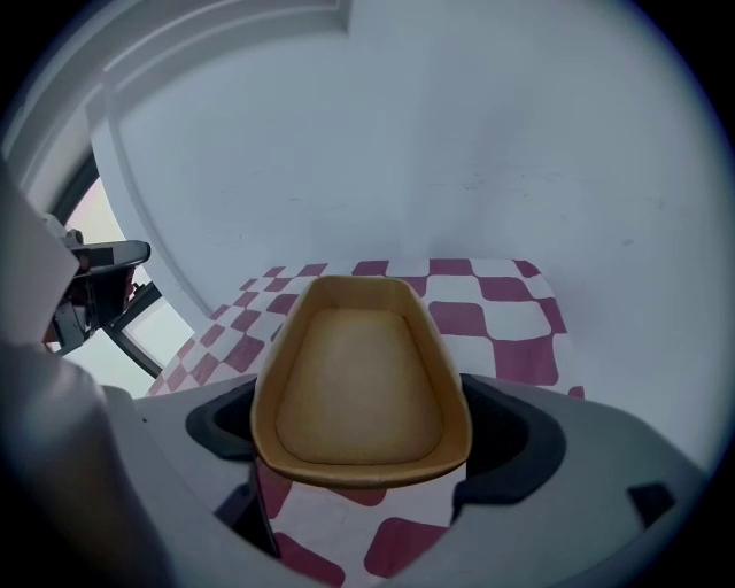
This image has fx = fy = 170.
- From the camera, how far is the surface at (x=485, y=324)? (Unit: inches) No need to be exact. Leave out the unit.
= 8
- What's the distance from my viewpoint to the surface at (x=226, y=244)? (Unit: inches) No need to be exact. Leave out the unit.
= 20
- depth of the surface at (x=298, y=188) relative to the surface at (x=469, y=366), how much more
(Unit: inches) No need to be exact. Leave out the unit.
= 14
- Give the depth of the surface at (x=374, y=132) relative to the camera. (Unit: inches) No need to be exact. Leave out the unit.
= 20
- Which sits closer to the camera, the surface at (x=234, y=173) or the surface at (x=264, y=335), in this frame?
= surface at (x=264, y=335)
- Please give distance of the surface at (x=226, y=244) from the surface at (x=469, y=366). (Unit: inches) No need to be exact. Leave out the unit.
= 30
